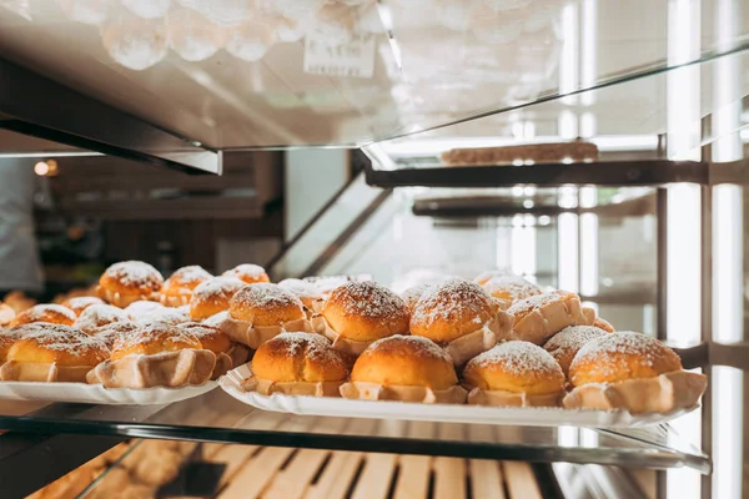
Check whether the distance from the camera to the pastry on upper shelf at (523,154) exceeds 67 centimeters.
Yes.
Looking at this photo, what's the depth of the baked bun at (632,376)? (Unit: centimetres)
60.8 centimeters.
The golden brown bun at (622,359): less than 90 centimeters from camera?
Yes.
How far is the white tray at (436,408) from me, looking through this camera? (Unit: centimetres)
59.4 centimeters.
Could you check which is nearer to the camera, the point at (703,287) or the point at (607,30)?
The point at (607,30).
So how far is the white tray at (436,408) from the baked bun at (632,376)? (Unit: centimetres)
13.1 centimeters.
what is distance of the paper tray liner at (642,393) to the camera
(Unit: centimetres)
60.1 centimeters.
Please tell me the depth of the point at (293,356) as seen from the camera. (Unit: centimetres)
65.6 centimeters.
